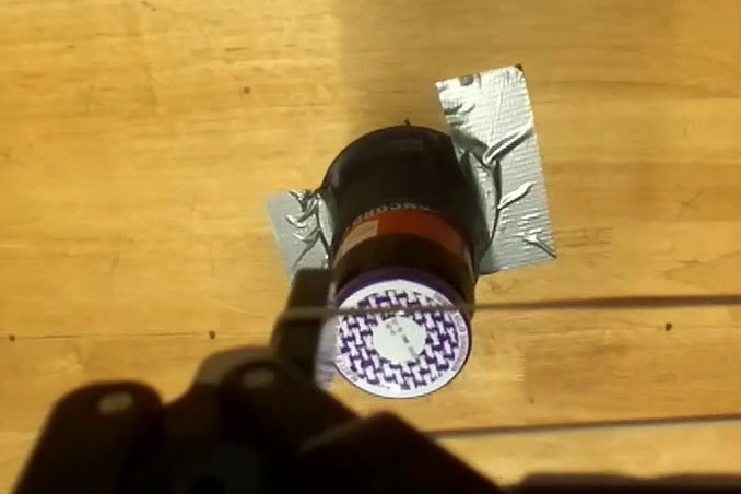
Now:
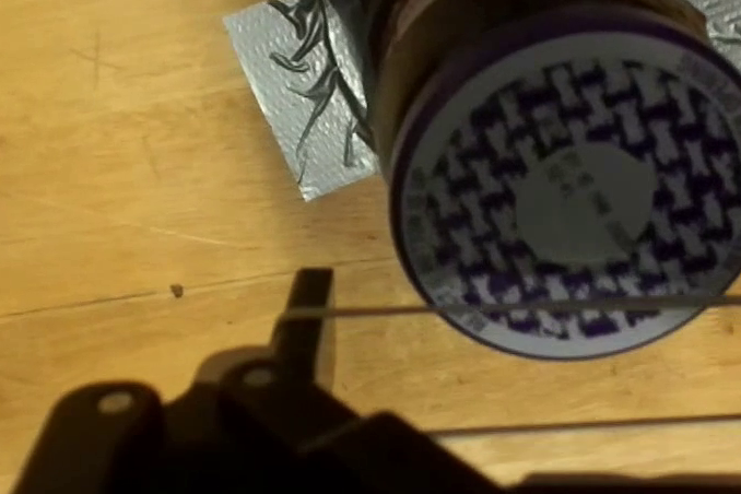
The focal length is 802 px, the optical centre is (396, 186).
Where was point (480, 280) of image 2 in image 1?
[357, 362]
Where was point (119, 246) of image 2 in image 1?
[184, 305]
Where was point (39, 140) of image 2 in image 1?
[152, 243]
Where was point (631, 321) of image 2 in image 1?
[415, 386]
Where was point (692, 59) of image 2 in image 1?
[438, 294]
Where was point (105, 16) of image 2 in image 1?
[201, 186]
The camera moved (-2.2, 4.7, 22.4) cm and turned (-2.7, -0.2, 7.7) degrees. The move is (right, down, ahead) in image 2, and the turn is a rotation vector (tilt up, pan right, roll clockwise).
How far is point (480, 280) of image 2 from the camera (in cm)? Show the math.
Same point in image 1: (357, 362)
Lens distortion: small
Corrected for the turn = (357, 362) rotated by (2.7, 0.2, -7.7) degrees = (381, 326)
Shift in x = 381 - 480 = -99 px
Pixels from centre = 381 - 396 = -15 px
Depth = (focal length · move right - pixels from centre · move ahead) / shift = (802 · (-2.2) - (-15) · 22.4) / (-99) = (-1764.4 - (-336)) / (-99) = -1428.4 / (-99) = 14.4 cm
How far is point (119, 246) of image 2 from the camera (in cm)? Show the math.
Same point in image 1: (184, 305)
Lens distortion: small
Corrected for the turn = (184, 305) rotated by (2.7, 0.2, -7.7) degrees = (204, 294)
Shift in x = 204 - 119 = 85 px
Pixels from centre = 204 - 396 = -192 px
Depth = (focal length · move right - pixels from centre · move ahead) / shift = (802 · (-2.2) - (-192) · 22.4) / 85 = (-1764.4 - (-4300.8)) / 85 = 2536.4 / 85 = 29.8 cm
